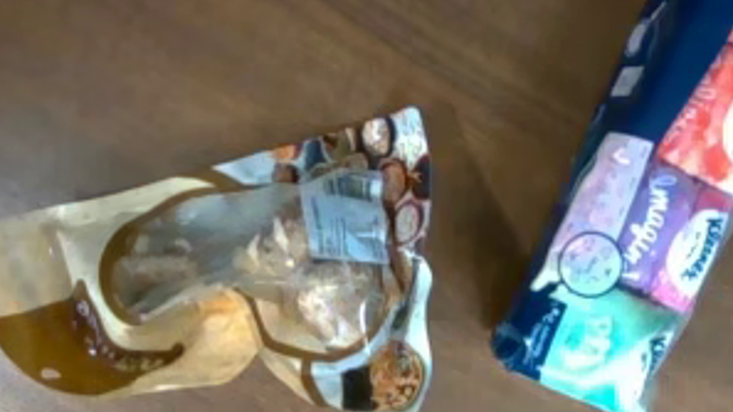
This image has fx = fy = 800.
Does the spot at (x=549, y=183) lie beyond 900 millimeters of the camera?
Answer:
no
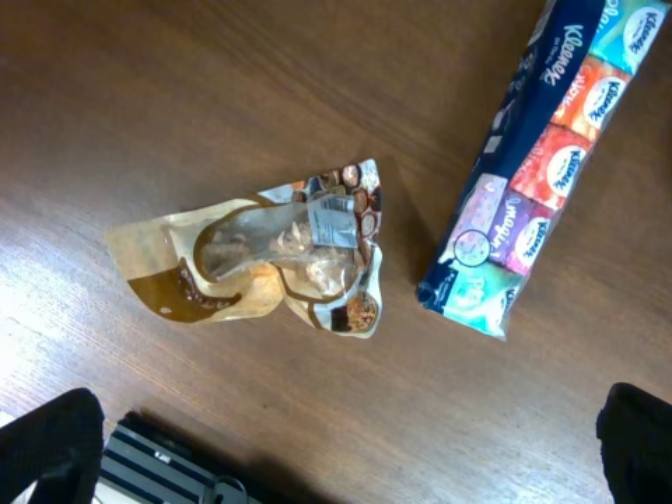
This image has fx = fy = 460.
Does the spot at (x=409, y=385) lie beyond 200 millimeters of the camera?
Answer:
yes
